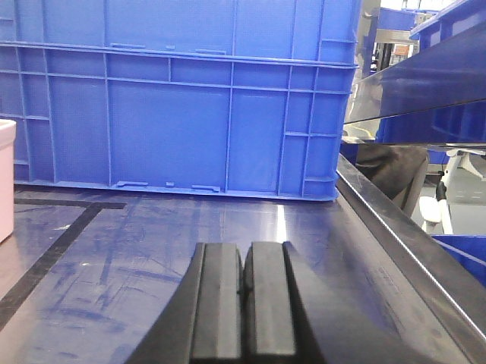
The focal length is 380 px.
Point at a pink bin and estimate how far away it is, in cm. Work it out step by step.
Location: (7, 125)
Edge pixels: (7, 120), (7, 235)
Size in pixels = 235 − 120 = 115 px
Real size ≈ 10.4 cm
Distance = focal length × real size ÷ size in pixels = 380 × 10.4 ÷ 115 = 34.4 cm
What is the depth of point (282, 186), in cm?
46.9
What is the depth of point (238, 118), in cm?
44.2
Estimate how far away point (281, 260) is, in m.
0.100
